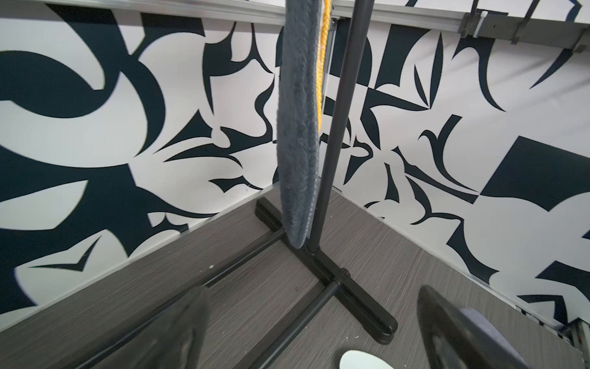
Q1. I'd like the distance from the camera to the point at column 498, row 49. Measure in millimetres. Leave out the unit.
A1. 365

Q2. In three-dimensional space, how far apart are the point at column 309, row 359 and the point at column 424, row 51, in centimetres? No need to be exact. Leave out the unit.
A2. 59

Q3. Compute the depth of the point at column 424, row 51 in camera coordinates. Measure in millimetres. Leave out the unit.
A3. 443

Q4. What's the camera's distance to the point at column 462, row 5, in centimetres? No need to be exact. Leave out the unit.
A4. 38

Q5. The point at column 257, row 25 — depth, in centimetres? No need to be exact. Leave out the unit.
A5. 45

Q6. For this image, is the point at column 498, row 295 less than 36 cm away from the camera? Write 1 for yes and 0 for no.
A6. 0

